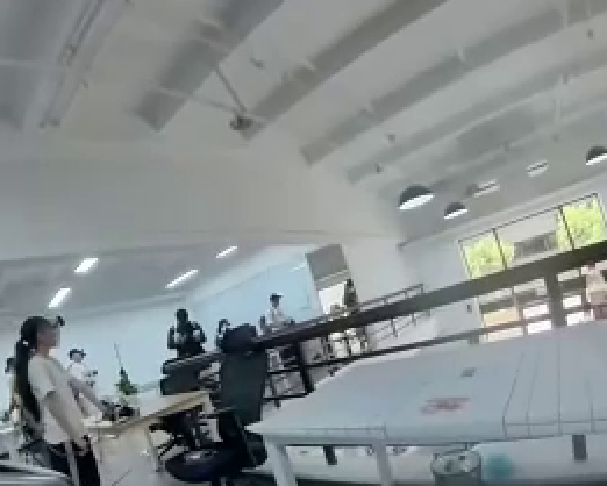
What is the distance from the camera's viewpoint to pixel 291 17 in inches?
132.89

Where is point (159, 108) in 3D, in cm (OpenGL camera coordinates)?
(-152.4, 154.3, -370.4)

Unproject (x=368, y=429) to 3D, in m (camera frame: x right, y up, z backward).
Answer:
(0.191, -0.491, -0.865)

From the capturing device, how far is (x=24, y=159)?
271.1 cm

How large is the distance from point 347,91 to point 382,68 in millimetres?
549

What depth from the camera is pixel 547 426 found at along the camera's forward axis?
62.0cm

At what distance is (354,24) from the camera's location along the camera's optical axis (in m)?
3.79

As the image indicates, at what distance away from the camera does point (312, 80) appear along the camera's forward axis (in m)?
4.29

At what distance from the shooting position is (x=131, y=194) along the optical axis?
11.311 ft

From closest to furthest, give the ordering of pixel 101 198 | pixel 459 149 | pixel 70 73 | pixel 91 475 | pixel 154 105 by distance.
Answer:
pixel 91 475 → pixel 70 73 → pixel 101 198 → pixel 154 105 → pixel 459 149

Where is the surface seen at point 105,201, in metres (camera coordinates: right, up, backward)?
(-1.918, 0.486, -3.200)

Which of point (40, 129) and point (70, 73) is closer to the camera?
point (70, 73)

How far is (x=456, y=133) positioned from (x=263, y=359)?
5489mm

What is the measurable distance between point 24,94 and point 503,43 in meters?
5.42

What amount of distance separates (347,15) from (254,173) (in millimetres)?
2322

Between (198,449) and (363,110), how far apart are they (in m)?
5.14

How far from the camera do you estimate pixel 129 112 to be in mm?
3586

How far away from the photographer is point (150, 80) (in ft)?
10.84

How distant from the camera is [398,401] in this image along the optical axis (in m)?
1.01

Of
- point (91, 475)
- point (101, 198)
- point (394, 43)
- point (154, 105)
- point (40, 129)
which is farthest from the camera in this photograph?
point (394, 43)

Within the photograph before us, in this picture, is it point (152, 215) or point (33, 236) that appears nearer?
point (33, 236)

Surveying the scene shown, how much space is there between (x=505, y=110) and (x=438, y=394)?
601.4 cm

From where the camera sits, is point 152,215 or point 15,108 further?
point 152,215
